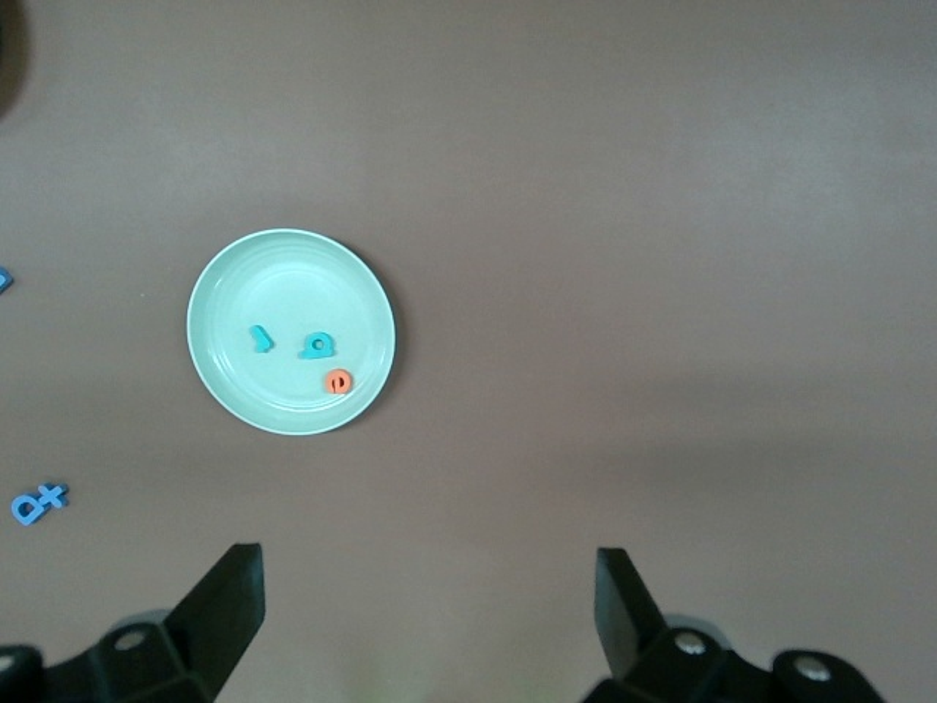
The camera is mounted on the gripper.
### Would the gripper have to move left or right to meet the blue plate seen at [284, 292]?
left

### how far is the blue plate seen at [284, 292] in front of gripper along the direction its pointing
~0.399 metres

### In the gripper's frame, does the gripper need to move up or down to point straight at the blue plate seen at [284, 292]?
up

